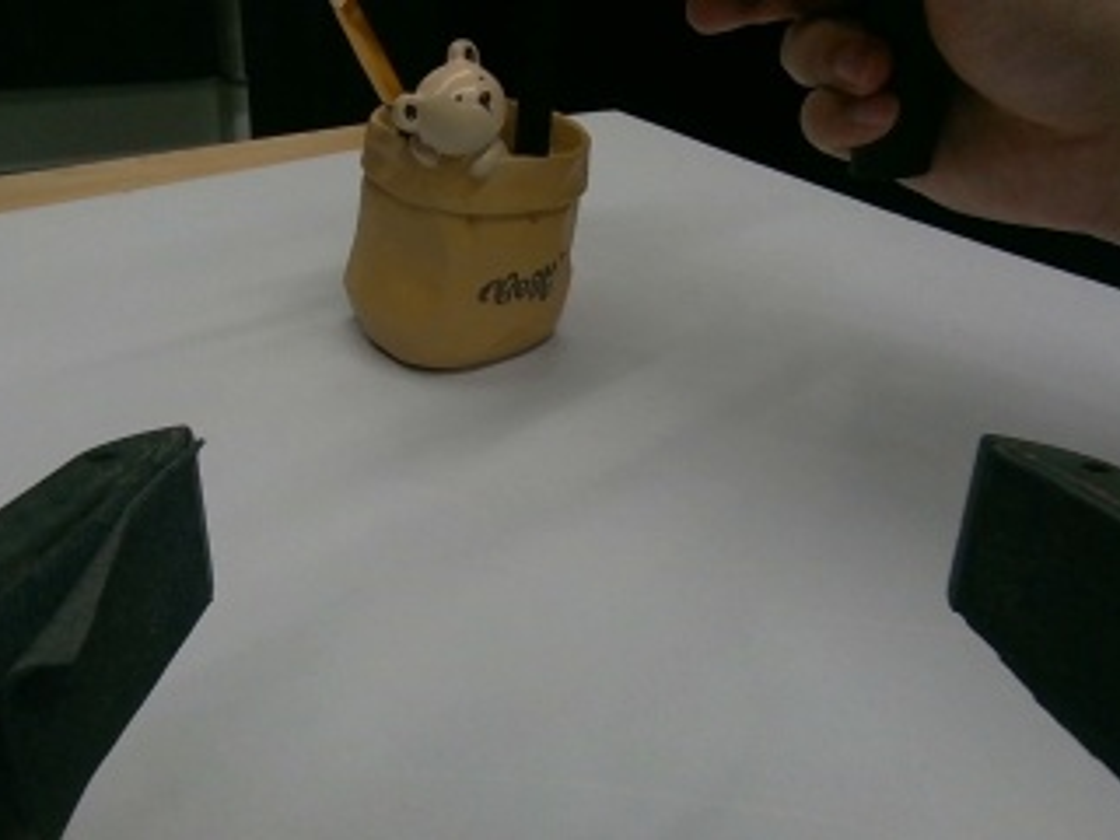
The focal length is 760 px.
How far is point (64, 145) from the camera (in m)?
1.499
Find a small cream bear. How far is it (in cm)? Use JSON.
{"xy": [453, 113], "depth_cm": 21.6}
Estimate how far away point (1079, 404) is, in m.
0.321
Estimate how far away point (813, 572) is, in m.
0.220
